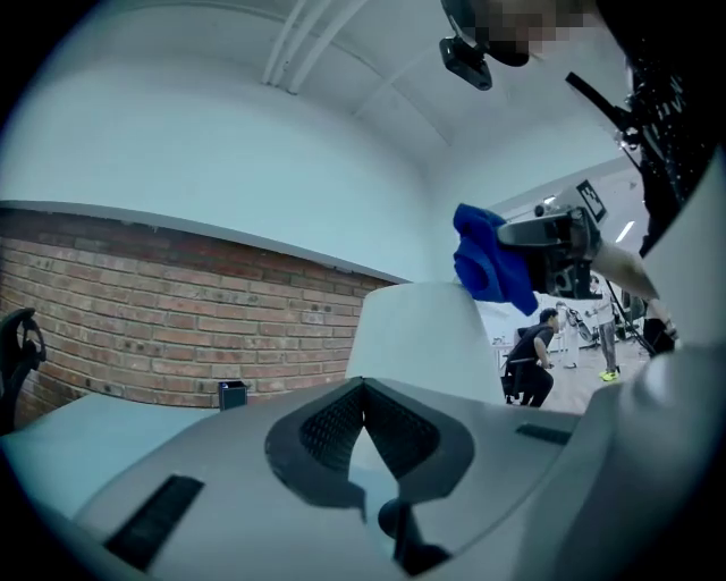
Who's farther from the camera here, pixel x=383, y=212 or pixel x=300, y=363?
Pixel x=383, y=212.
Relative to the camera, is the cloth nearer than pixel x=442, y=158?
Yes.
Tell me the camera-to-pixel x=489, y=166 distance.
125.4 cm.
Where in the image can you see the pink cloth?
Pink cloth not found.
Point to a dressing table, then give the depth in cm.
Not visible.
